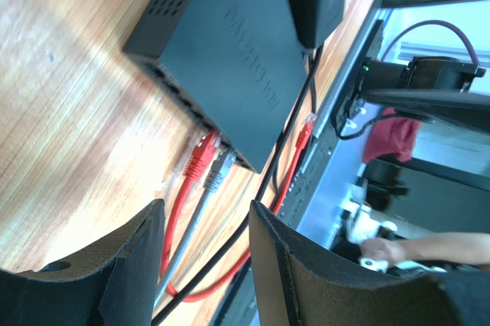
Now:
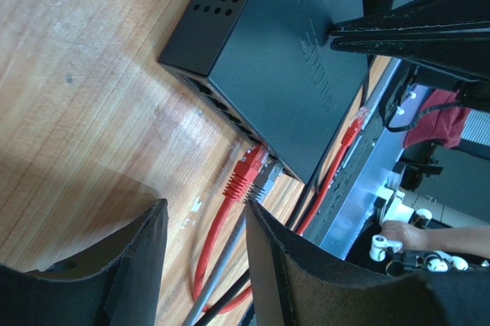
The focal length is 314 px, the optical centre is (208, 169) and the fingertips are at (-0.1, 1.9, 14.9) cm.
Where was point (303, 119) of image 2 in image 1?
[251, 111]
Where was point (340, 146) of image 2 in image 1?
[295, 149]
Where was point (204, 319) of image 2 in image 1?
[171, 301]
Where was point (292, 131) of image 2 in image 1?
[242, 121]
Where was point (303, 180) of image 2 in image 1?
[259, 172]
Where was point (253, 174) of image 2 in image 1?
[209, 157]
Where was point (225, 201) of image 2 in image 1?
[185, 181]
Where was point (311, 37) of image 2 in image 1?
[248, 40]
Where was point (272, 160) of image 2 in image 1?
[226, 148]
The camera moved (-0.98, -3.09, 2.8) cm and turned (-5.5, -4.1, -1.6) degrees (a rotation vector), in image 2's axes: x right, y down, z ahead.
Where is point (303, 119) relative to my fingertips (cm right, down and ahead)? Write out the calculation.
Same point in image 1: (251, 111)
Lens distortion: small
With the camera's turn undone = (251, 111) rotated by (5.5, 4.1, 1.6) degrees = (278, 80)
Shift in y = 80 - 119 = -39 px
Pixels from centre = 80 - 169 = -89 px
Depth = (focal length * move down - pixels from centre * move ahead) / shift = (314 * (-3.09) - (-89) * 2.8) / (-39) = (-970.26 - (-249.2)) / (-39) = -721.06 / (-39) = 18.5 cm
Right of the camera = (x - centre x) * depth / focal length = (303 - 208) * 18.5 / 314 = 5.6 cm
Down from the camera = (y - centre y) * depth / focal length = (119 - 169) * 18.5 / 314 = -2.9 cm
From the fingertips = (right, down, depth) - fingertips = (5.6, -2.9, 18.5) - (-0.1, 1.9, 14.9) = (5.7, -4.8, 3.6) cm
If I closed now, would that point be between the fingertips? no
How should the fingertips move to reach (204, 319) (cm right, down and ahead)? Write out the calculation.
Same point in image 1: (171, 301)
Lens distortion: small
With the camera's turn undone = (171, 301) rotated by (5.5, 4.1, 1.6) degrees = (191, 265)
Shift in y = 265 - 319 = -54 px
Pixels from centre = 265 - 169 = 96 px
Depth = (focal length * move down - pixels from centre * move ahead) / shift = (314 * (-3.09) - 96 * 2.8) / (-54) = (-970.26 - 268.8) / (-54) = -1239.06 / (-54) = 22.9 cm
Right of the camera = (x - centre x) * depth / focal length = (204 - 208) * 22.9 / 314 = -0.3 cm
Down from the camera = (y - centre y) * depth / focal length = (319 - 169) * 22.9 / 314 = 10.9 cm
From the fingertips = (right, down, depth) - fingertips = (-0.3, 10.9, 22.9) - (-0.1, 1.9, 14.9) = (-0.2, 9.0, 8.0) cm
If I closed now, would that point be between the fingertips? no
